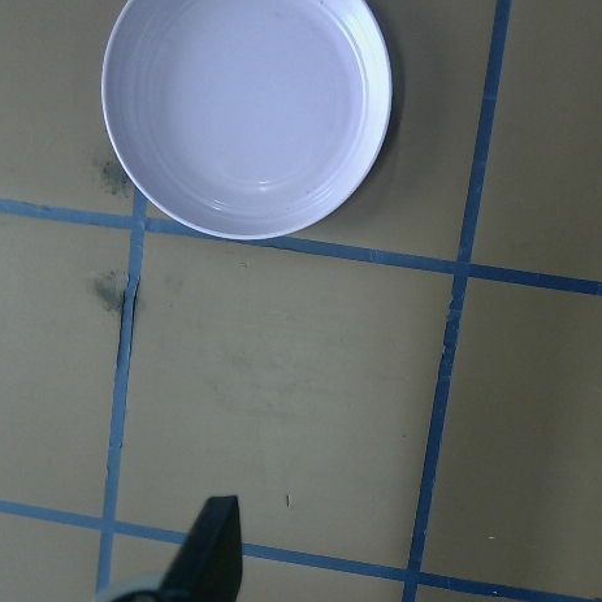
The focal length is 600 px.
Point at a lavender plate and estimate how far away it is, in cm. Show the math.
Location: (246, 102)
Edges: (103, 108), (392, 108)
Apparent size = 392 − 103 = 289 px
True size ≈ 20.0 cm
Distance from the camera = focal length × true size ÷ apparent size = 600 × 20.0 ÷ 289 = 41.5 cm
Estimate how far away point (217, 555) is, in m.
0.124
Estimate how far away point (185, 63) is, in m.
0.429
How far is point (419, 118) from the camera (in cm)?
42.8
